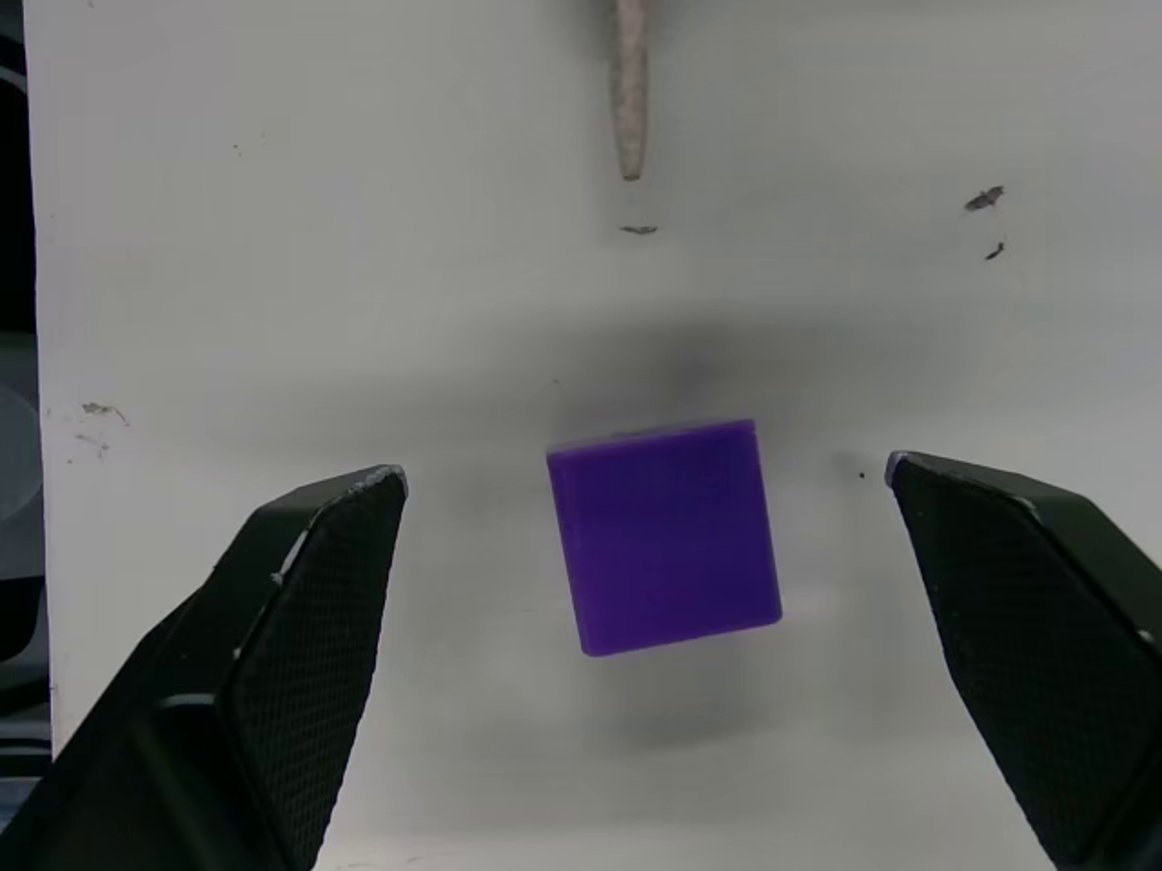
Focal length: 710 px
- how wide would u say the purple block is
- 0.029 meters
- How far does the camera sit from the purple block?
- 0.099 meters
